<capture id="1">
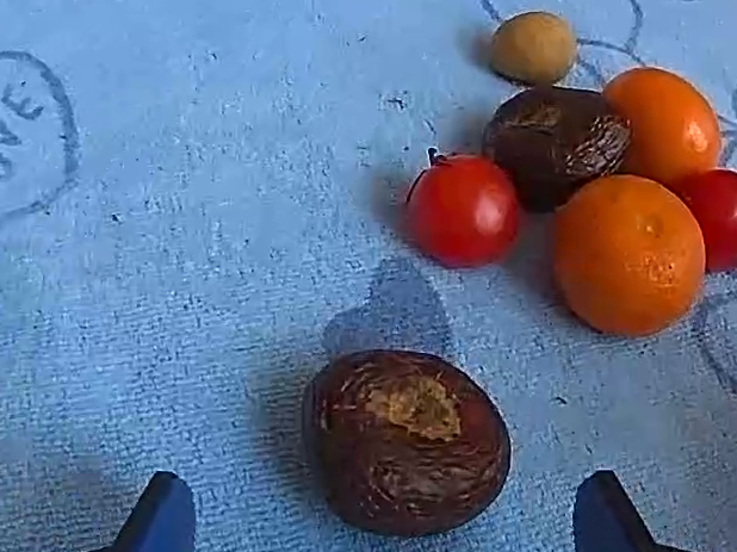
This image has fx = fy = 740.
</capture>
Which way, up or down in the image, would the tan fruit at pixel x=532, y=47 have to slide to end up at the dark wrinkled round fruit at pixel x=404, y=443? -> Down.
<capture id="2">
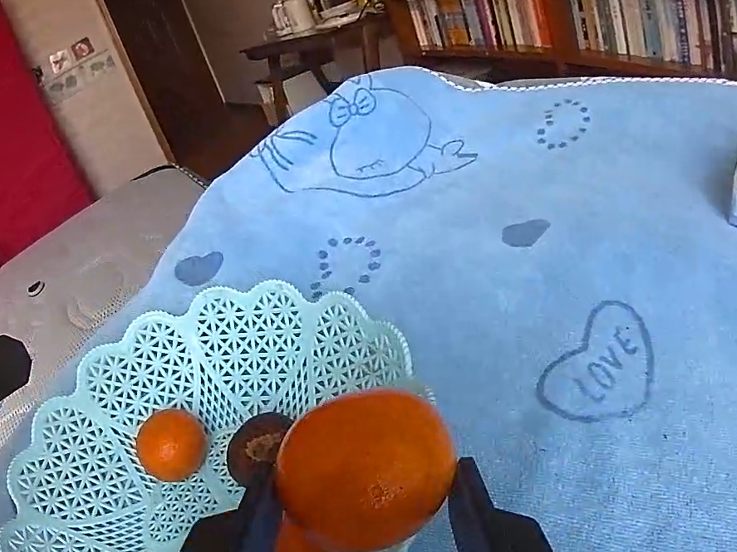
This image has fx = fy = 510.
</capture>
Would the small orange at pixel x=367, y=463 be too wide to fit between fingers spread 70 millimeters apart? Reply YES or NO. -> NO.
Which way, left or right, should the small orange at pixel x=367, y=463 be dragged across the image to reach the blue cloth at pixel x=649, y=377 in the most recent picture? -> Right.
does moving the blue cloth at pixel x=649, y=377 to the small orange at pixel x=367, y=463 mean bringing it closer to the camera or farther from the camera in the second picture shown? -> Closer.
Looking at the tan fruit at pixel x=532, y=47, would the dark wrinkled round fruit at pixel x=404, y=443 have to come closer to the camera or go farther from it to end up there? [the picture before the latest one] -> Farther.
